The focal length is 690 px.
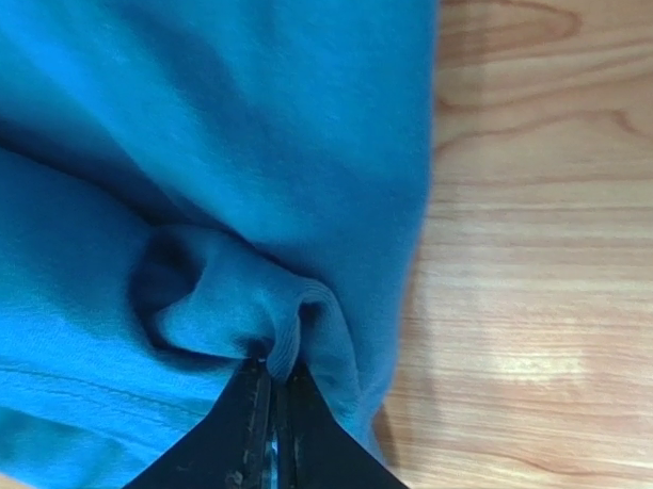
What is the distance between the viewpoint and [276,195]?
12.8 cm

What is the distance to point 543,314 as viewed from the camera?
149 mm

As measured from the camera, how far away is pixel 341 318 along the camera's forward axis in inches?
5.44

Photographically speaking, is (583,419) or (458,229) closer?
(458,229)

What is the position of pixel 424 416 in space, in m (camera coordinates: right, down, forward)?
(0.027, 0.048, 0.191)

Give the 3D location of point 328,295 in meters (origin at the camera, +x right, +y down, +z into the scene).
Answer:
(0.000, 0.010, 0.134)

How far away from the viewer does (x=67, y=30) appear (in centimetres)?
11.7

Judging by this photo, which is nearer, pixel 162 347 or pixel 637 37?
pixel 637 37

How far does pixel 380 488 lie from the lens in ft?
0.265

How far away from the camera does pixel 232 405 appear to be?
112 millimetres

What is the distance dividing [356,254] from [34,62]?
0.240 feet

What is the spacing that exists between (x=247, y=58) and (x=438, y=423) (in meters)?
0.119

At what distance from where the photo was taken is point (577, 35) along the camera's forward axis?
106 millimetres

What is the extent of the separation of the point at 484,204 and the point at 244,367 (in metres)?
0.057

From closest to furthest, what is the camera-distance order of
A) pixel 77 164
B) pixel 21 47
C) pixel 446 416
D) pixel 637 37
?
pixel 637 37
pixel 21 47
pixel 77 164
pixel 446 416

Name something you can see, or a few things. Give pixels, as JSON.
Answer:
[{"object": "teal shirt", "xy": [86, 121]}]

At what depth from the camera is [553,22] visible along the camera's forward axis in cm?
10.6

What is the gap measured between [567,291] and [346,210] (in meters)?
0.049
